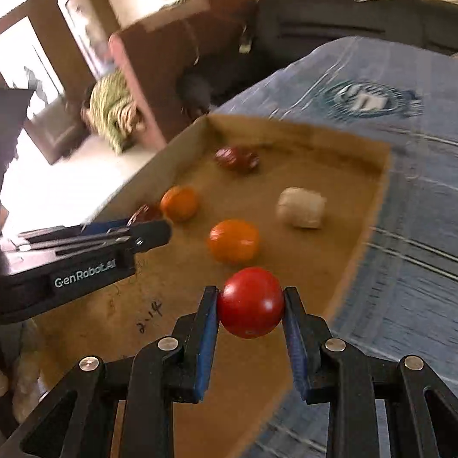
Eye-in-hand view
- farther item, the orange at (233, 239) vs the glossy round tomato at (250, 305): The orange.
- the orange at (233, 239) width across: 34 millimetres.
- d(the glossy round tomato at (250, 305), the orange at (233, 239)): 73 millimetres.
